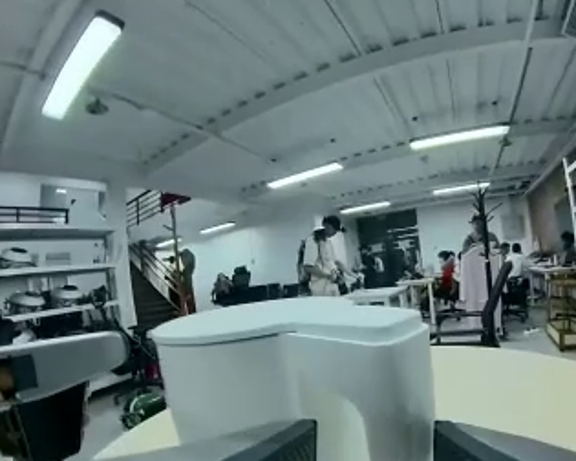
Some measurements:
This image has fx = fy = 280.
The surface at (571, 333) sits 5.3 ft from the camera.
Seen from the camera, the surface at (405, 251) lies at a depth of 15.1 ft.
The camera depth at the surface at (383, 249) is 15.9 ft.
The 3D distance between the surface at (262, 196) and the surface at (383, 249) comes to 8.0 ft.
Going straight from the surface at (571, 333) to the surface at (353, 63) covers 11.0 ft.
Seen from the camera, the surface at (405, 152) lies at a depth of 13.4 ft.
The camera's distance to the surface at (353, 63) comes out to 7.9 ft.
